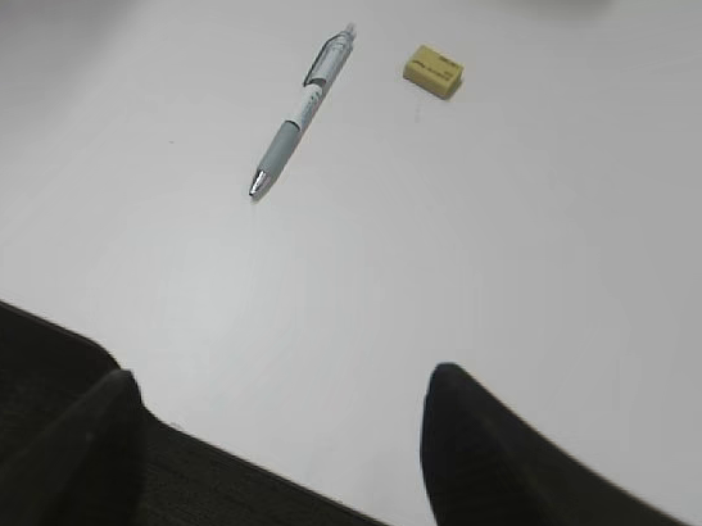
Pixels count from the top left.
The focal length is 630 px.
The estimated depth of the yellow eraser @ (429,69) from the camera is 0.395 m.
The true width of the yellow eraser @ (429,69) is 0.023 m.
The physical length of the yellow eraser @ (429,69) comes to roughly 0.034 m.
